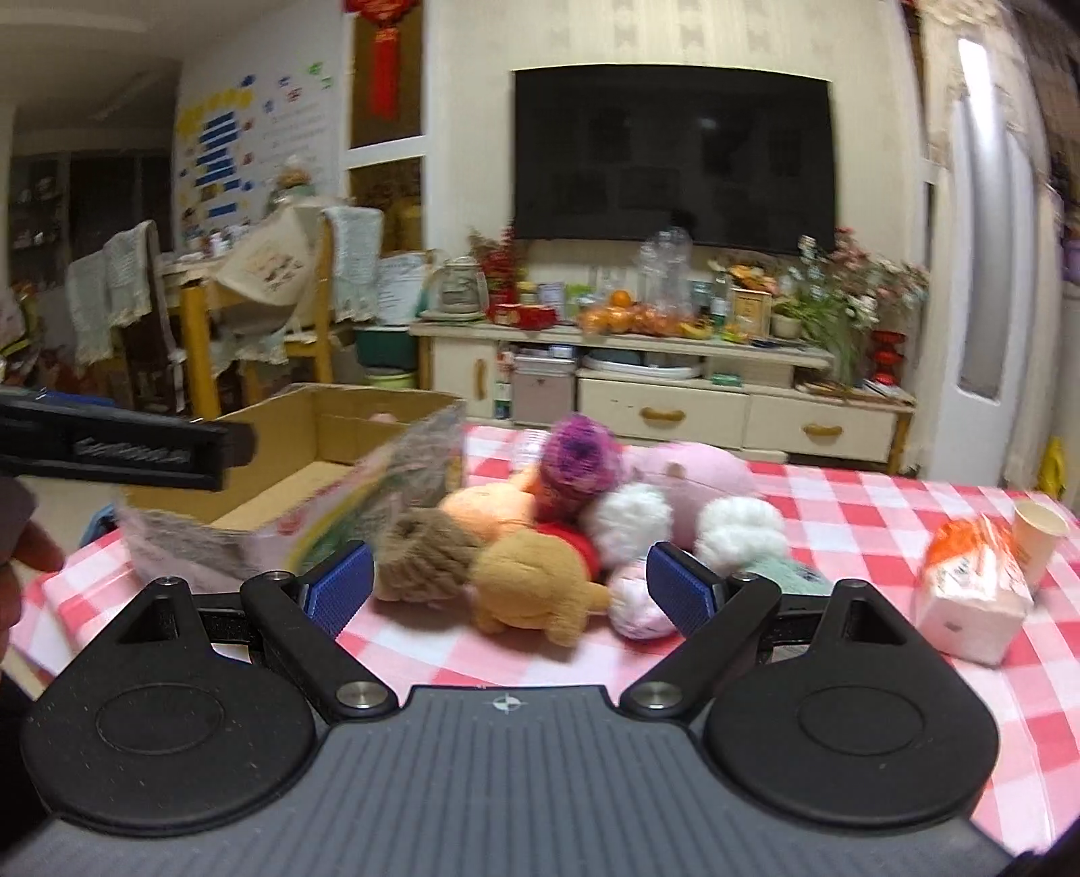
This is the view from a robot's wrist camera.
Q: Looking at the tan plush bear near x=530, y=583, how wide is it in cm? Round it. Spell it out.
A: five centimetres
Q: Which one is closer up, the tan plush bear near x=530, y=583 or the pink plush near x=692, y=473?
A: the tan plush bear
